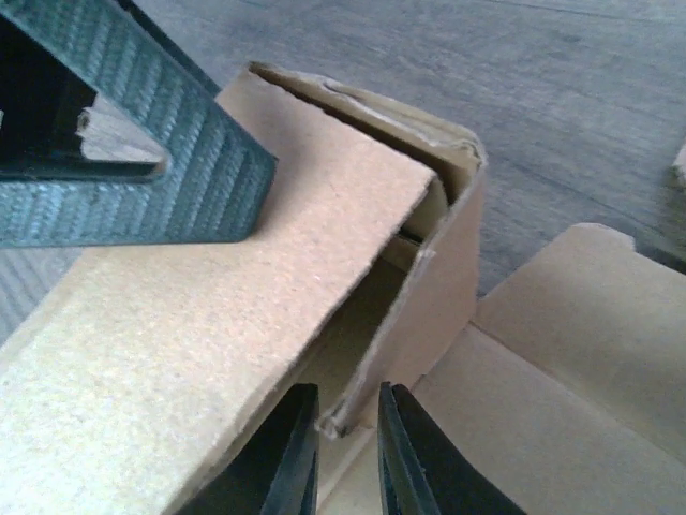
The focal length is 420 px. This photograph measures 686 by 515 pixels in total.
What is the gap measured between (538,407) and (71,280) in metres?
0.13

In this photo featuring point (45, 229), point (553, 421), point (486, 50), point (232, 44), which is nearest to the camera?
point (45, 229)

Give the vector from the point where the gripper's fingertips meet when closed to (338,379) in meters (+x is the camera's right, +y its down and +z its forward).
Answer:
(-0.003, 0.008, 0.050)

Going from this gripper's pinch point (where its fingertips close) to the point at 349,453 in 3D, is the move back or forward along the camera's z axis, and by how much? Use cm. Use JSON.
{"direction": "forward", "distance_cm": 4.4}

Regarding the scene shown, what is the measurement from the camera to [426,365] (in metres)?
0.13

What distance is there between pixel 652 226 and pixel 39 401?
0.556ft

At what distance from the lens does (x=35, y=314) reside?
0.08 metres

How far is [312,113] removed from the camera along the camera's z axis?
77 mm

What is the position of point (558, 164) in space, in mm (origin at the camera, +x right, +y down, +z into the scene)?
(80, -34, 153)

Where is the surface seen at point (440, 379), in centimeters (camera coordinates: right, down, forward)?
(3.3, 4.0, 13.9)

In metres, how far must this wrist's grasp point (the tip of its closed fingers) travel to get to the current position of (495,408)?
0.06

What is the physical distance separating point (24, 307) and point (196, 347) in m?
0.21

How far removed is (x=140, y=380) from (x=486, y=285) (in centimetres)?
11.4

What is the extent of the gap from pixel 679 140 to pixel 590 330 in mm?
75

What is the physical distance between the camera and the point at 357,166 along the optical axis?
0.234 feet

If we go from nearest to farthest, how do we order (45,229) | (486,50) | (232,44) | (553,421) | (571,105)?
1. (45,229)
2. (553,421)
3. (571,105)
4. (486,50)
5. (232,44)

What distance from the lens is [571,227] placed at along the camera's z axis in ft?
0.47

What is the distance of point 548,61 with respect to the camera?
171 millimetres

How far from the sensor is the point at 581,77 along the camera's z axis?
0.16 meters

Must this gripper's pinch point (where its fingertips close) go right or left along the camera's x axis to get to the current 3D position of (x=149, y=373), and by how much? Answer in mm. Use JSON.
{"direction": "left", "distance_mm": 33}

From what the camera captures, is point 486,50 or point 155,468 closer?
point 155,468

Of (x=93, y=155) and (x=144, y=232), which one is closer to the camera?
(x=144, y=232)

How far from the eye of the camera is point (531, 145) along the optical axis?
0.16 meters

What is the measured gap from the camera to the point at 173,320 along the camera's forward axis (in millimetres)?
71

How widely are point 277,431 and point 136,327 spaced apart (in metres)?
0.03

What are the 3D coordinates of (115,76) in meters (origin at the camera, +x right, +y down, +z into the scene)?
(-0.031, -0.025, 0.056)

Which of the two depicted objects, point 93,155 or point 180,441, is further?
point 93,155
